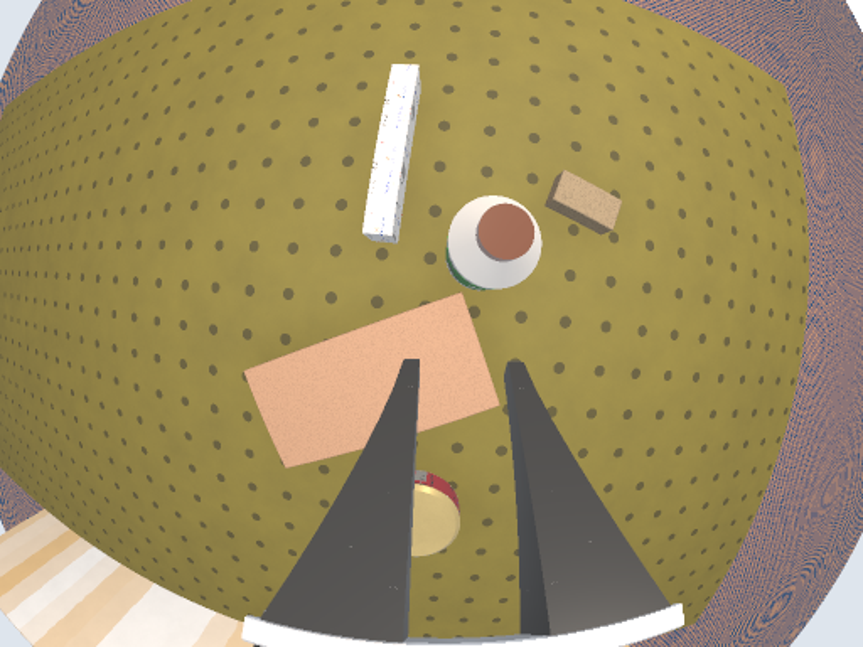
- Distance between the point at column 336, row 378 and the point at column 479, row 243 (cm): 17
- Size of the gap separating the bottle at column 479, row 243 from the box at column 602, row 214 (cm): 4
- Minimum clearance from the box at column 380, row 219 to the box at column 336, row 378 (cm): 6
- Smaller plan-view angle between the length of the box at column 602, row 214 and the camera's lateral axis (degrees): 23
